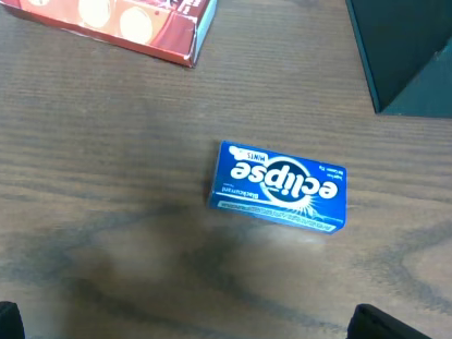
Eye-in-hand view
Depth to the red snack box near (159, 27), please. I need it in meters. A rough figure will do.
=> 0.23 meters
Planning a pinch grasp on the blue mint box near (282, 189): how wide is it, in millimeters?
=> 39 millimeters
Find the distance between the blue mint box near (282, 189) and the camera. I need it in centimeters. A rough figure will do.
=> 20 centimeters
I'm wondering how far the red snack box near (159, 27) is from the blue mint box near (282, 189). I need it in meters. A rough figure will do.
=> 0.13 meters
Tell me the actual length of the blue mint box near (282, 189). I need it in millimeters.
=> 75 millimeters
